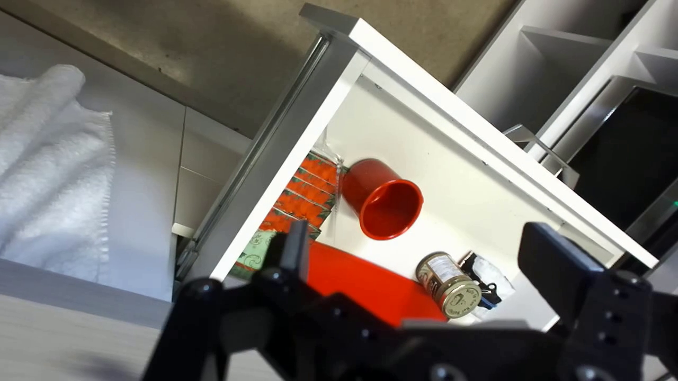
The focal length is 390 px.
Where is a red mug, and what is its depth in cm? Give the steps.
Position in the image: (392, 213)
Endpoints: (363, 160), (403, 232)
Size in pixels = √((403 − 363)² + (232 − 160)²) = 82 px
Real size ≈ 11.9 cm
Depth = focal length × real size ÷ size in pixels = 390 × 11.9 ÷ 82 = 56.6 cm
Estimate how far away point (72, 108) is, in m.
0.687
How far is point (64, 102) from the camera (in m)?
0.651
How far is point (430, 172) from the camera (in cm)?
59.3
